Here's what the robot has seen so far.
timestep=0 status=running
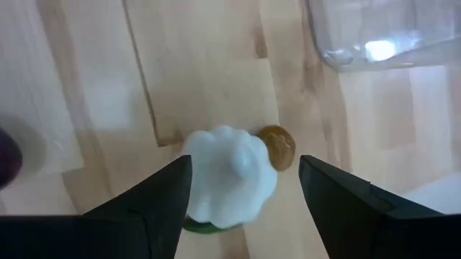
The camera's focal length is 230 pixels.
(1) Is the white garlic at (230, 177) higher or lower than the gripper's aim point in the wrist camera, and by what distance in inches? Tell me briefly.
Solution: Should be 0.3 inches down.
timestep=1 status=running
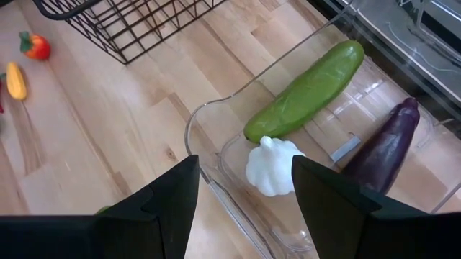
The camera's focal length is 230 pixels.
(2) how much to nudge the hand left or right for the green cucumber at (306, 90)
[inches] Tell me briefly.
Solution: Roughly 2.7 inches to the right.
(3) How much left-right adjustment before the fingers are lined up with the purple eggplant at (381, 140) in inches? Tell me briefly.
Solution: 5.6 inches to the right, more or less.
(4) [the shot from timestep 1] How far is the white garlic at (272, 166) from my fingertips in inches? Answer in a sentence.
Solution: It measures 4.4 inches.
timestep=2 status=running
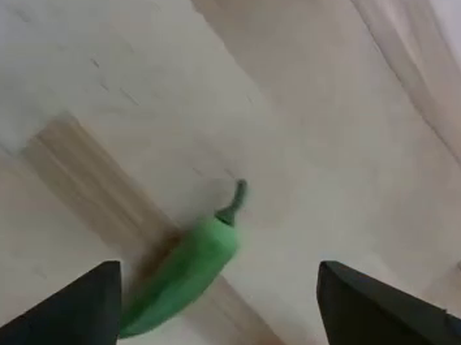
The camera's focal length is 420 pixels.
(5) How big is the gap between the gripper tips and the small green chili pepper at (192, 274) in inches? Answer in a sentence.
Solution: The fingertips are 0.6 inches from the small green chili pepper at (192, 274).
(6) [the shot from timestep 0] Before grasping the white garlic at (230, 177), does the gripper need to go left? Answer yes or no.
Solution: Yes
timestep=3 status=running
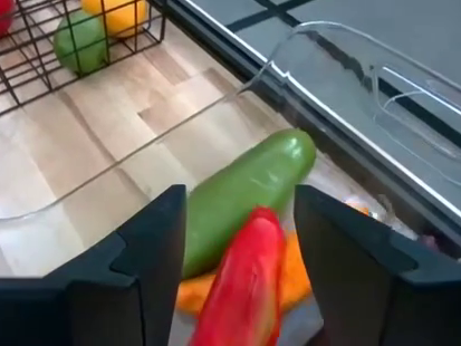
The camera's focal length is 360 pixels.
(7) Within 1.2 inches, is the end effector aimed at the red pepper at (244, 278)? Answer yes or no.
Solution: No
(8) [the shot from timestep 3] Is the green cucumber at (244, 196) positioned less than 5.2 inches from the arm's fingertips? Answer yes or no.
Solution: Yes
